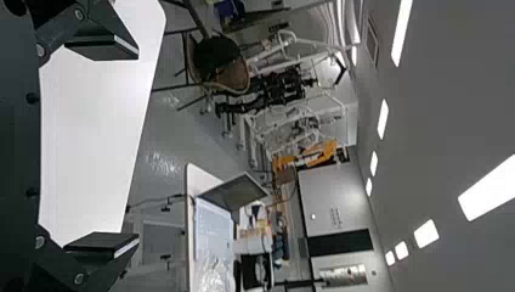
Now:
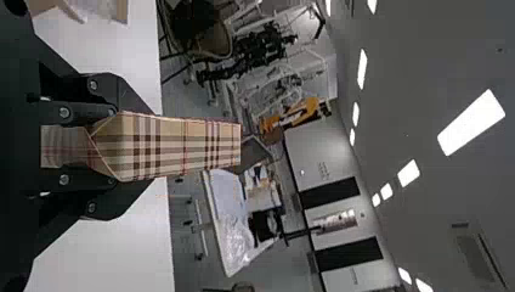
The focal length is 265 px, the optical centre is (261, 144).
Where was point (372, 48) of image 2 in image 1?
[393, 98]
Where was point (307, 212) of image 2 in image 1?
[314, 260]
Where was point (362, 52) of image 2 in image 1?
[384, 103]
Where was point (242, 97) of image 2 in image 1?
[259, 133]
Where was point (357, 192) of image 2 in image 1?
[370, 247]
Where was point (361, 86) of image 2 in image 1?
[381, 137]
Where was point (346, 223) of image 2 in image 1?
[355, 279]
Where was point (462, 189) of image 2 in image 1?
[486, 261]
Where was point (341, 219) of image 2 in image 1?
[350, 274]
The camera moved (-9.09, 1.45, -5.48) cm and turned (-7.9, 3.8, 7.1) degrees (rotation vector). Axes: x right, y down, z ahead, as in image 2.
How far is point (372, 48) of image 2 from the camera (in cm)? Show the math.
Match in image 1: (393, 98)
Lens distortion: small
With the camera's turn undone = (393, 98) rotated by (7.9, -3.8, -7.1) degrees = (367, 46)
Shift in x = 367 - 372 = -5 px, too small to triangulate
Depth by eye ~ 476.9 cm
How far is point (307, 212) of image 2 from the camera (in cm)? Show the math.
Match in image 1: (314, 260)
Lens distortion: small
With the camera's turn undone = (314, 260) rotated by (7.9, -3.8, -7.1) degrees = (305, 212)
Shift in x = 305 - 307 = -2 px, too small to triangulate
Depth by eye ~ 1010.0 cm
